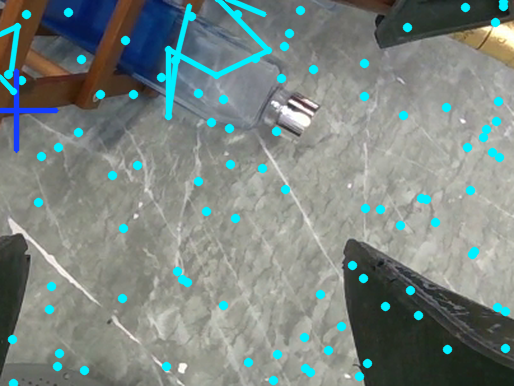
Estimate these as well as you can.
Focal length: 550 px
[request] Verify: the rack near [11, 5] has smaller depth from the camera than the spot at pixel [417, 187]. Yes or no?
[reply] yes
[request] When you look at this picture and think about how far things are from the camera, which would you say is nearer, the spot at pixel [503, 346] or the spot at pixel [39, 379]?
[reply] the spot at pixel [503, 346]
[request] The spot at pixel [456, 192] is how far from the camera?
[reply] 19.2 inches
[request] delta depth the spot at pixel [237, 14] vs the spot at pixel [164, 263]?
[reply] 4.7 inches
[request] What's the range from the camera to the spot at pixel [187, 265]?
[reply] 16.6 inches
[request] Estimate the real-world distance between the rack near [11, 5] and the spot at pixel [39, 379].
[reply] 8.1 inches
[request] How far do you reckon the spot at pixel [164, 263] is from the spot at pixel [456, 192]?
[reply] 10.1 inches
